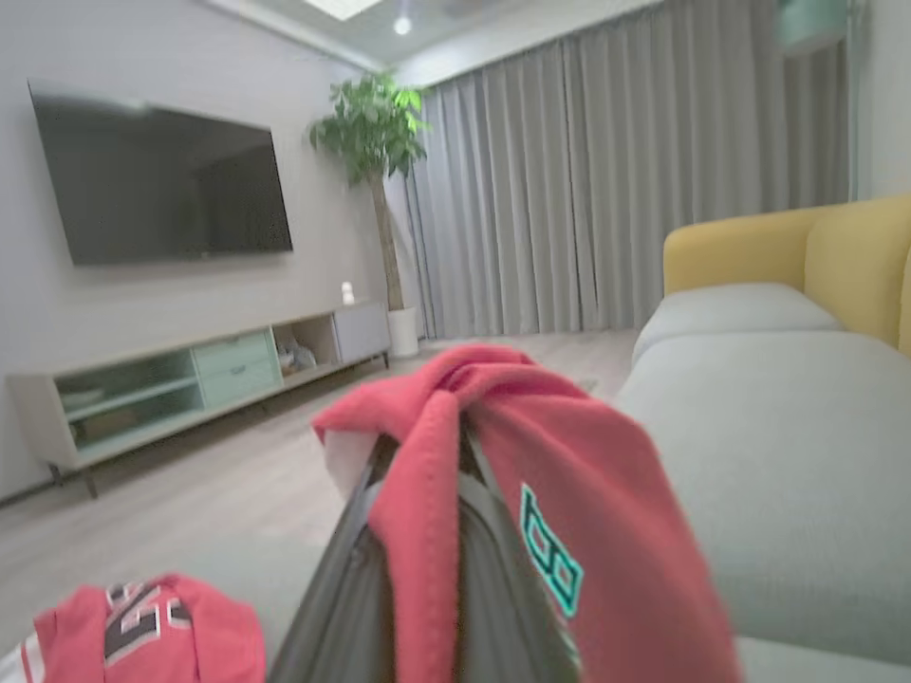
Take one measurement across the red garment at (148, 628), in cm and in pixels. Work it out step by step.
Real size ≈ 17.4 cm
Edges: (35, 628), (259, 628)
Size in the image = 259 − 35 = 224 px
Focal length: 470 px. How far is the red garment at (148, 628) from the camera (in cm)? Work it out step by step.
Distance from the camera = focal length × real size ÷ size in the image = 470 × 17.4 ÷ 224 = 36.5 cm
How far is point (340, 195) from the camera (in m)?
3.307
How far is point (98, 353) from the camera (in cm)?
202.9
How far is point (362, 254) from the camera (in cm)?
350.4
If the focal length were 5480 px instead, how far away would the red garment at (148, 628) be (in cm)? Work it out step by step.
Distance from the camera = focal length × real size ÷ size in the image = 5480 × 17.4 ÷ 224 = 425.7 cm
